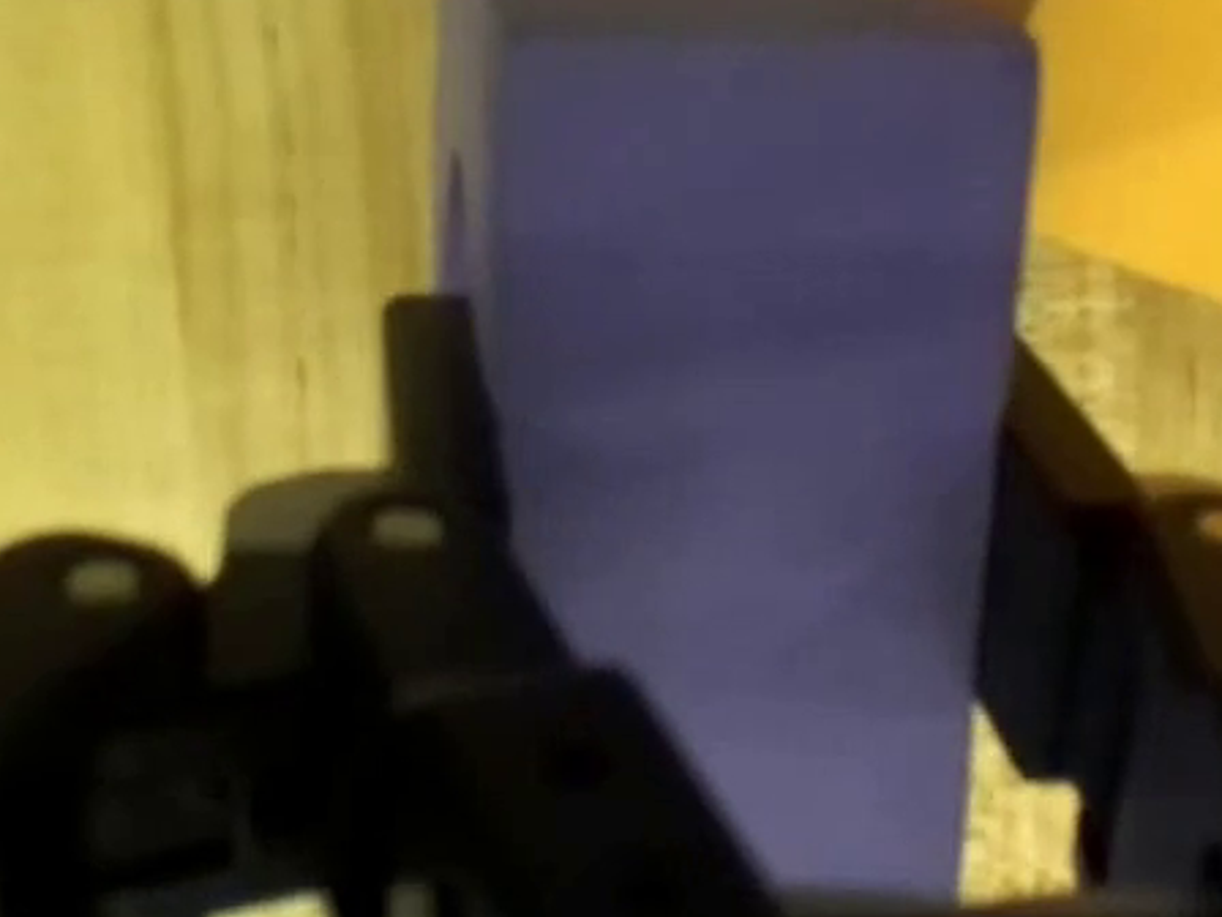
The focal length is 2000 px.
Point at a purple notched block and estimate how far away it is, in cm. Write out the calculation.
Position in the image: (732, 110)
Endpoints: (489, 389), (999, 416)
Span in pixels = sqrt((999 - 489)^2 + (416 - 389)^2) = 511 px
Actual span ≈ 3.7 cm
Distance = focal length * actual span / span in pixels = 2000 * 3.7 / 511 = 14.5 cm
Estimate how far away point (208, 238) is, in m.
0.220
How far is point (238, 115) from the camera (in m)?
0.217
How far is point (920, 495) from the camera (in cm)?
14.6
